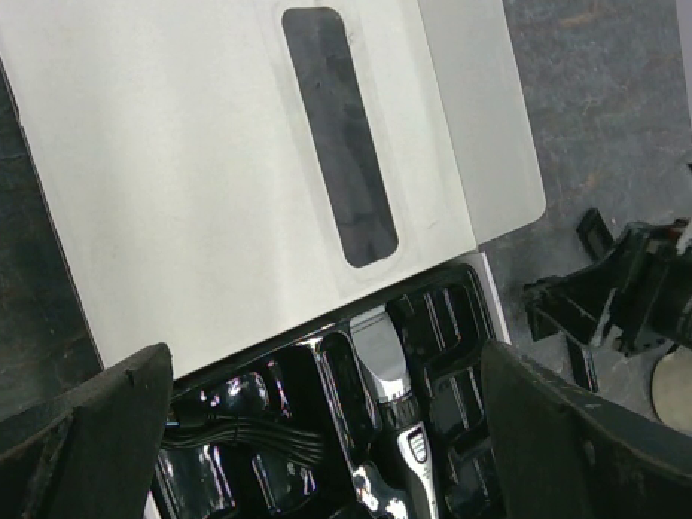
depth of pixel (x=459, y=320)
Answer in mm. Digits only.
413
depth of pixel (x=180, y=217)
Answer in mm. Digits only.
279
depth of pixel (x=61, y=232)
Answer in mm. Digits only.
244
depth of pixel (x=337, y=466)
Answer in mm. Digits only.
340
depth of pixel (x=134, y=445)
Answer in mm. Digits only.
117
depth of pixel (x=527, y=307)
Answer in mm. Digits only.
505
